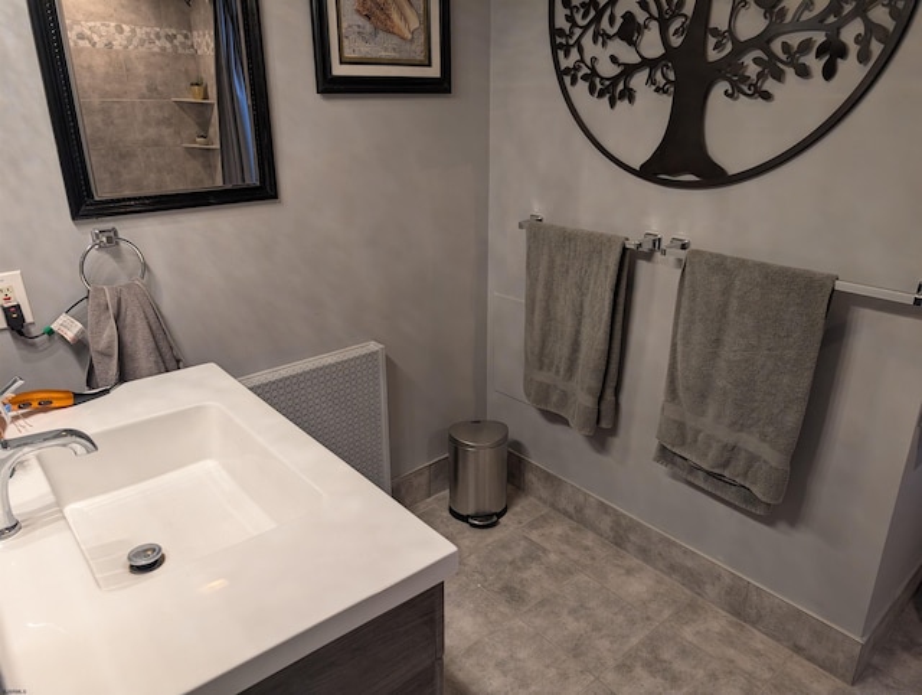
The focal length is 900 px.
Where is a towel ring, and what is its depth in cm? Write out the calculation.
Location: (107, 242)
Endpoints: (81, 254), (139, 248)
Span in the image = √((139 - 81)² + (254 - 248)²) = 58 px
Actual span ≈ 12.8 cm
Depth = focal length × actual span / span in the image = 900 × 12.8 / 58 = 198.6 cm
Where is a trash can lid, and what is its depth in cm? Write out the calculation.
Location: (479, 433)
Endpoints: (448, 433), (507, 433)
Span in the image = 507 - 448 = 59 px
Actual span ≈ 17.6 cm
Depth = focal length × actual span / span in the image = 900 × 17.6 / 59 = 268.5 cm
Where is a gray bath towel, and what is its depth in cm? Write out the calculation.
Location: (741, 374)
Endpoints: (723, 495), (755, 261)
Span in the image = √((755 - 723)² + (495 - 261)²) = 236 px
Actual span ≈ 54.6 cm
Depth = focal length × actual span / span in the image = 900 × 54.6 / 236 = 208.2 cm
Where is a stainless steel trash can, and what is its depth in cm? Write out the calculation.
Location: (477, 472)
Endpoints: (477, 420), (477, 527)
Span in the image = 527 - 420 = 107 px
Actual span ≈ 31.8 cm
Depth = focal length × actual span / span in the image = 900 × 31.8 / 107 = 267.5 cm
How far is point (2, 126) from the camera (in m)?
1.834
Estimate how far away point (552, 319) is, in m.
2.523
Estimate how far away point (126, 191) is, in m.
1.996
